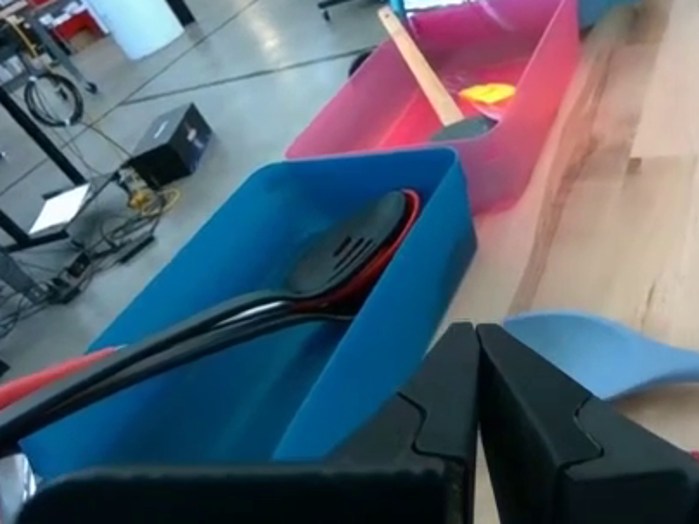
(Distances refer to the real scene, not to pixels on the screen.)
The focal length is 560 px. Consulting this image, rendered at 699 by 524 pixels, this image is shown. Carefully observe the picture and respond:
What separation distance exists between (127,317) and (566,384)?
345 millimetres

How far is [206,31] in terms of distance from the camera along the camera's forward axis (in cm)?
535.8

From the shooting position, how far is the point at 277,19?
471.9 cm

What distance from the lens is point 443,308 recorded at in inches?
13.44

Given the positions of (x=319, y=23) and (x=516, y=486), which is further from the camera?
(x=319, y=23)

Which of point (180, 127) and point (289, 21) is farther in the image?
point (289, 21)

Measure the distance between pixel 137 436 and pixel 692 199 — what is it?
365 mm

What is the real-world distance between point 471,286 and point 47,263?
3.103 metres

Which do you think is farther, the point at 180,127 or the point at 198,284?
the point at 180,127

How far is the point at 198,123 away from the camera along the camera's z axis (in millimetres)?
3385

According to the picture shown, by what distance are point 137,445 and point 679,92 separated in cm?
44.5

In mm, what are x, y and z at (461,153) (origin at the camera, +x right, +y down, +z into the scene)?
(71, -69, 345)

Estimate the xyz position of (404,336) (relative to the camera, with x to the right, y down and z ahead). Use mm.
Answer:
(31, 41, 312)

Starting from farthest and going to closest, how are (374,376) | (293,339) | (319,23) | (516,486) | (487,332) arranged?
(319,23) → (293,339) → (374,376) → (487,332) → (516,486)

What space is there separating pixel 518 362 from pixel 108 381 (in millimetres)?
282

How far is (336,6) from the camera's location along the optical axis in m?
4.240

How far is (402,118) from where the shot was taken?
1.830ft

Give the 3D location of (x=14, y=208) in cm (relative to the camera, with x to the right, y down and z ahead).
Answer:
(-205.1, -33.7, 375.4)

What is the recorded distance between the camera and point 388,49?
21.47 inches

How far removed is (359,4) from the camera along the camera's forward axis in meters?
4.098

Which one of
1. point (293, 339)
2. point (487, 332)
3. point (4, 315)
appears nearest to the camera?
point (487, 332)

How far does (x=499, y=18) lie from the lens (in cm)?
52.7

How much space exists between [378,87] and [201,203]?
2.402 metres
